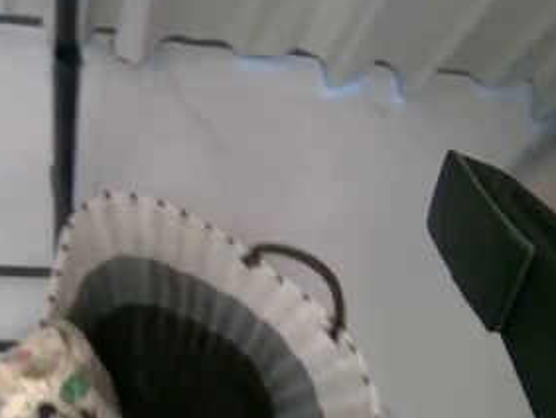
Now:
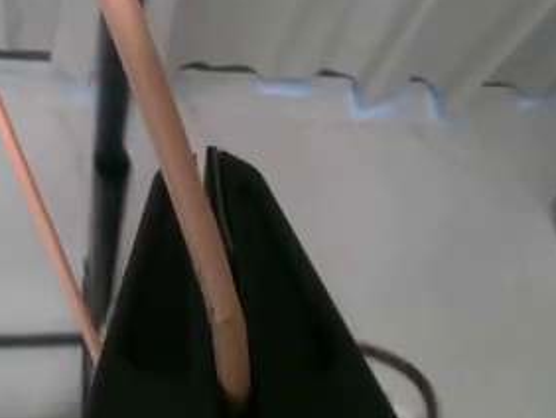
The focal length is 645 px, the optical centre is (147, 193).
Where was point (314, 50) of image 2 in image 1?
[286, 29]
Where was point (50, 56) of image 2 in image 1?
[42, 21]
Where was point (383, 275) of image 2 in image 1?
[336, 235]
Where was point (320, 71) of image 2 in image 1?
[291, 51]
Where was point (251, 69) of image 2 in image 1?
[228, 45]
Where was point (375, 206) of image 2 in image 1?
[334, 174]
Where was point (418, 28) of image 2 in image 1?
[379, 11]
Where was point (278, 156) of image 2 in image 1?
[248, 125]
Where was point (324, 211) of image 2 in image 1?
[286, 176]
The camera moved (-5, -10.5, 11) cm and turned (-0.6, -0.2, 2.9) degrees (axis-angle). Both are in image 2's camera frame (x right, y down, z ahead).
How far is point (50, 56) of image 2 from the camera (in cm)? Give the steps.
Match in image 1: (42, 21)
Lens distortion: small
Corrected for the turn = (42, 21) rotated by (0.6, 0.2, -2.9) degrees = (35, 19)
Parallax in y = 19 - 56 = -37 px
Pixels from centre = 19 - 193 = -174 px
Depth = (focal length * move down - pixels from centre * move ahead) / parallax = (645 * (-10.5) - (-174) * 11) / (-37) = (-6772.5 - (-1914)) / (-37) = -4858.5 / (-37) = 131.3 cm
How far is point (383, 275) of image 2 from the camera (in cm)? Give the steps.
Match in image 1: (336, 235)
Lens distortion: small
Corrected for the turn = (336, 235) rotated by (0.6, 0.2, -2.9) degrees = (340, 219)
Parallax in y = 219 - 275 = -56 px
Pixels from centre = 219 - 193 = 26 px
Depth = (focal length * move down - pixels from centre * move ahead) / parallax = (645 * (-10.5) - 26 * 11) / (-56) = (-6772.5 - 286) / (-56) = -7058.5 / (-56) = 126.0 cm
